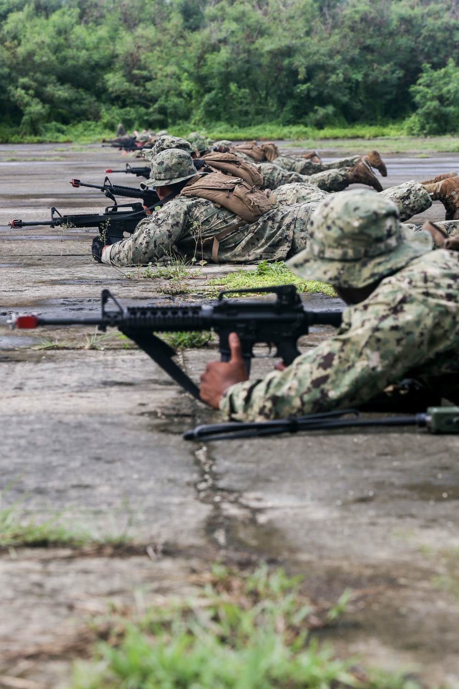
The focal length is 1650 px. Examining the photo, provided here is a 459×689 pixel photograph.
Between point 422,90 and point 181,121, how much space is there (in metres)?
13.2

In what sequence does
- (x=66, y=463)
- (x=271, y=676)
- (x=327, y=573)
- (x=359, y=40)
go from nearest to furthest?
(x=271, y=676) → (x=327, y=573) → (x=66, y=463) → (x=359, y=40)

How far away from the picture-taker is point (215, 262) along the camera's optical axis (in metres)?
16.3

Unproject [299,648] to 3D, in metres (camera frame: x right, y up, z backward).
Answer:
(0.17, -0.75, -4.04)

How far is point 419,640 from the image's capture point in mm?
4176

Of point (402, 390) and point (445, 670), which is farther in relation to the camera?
point (402, 390)

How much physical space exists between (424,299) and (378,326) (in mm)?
226

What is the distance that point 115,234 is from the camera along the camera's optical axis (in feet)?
58.7

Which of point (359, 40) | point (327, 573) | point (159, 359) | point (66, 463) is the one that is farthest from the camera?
point (359, 40)

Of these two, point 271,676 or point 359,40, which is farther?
point 359,40

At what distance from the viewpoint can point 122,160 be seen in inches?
1996

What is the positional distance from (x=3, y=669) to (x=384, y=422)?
350 centimetres

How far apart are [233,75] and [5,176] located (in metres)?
35.5

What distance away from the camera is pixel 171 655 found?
374 cm

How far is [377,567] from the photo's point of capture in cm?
492

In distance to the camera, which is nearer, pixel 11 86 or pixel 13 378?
pixel 13 378

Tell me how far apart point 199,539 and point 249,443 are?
5.72 ft

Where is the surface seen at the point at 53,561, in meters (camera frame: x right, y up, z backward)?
(-0.54, -0.66, -5.03)

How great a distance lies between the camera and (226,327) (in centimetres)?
766

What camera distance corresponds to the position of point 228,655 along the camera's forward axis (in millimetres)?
3854

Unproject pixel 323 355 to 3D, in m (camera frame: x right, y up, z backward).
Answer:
(0.39, -0.05, -6.79)

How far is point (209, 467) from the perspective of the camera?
6566 mm

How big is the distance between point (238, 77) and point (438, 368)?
228 feet
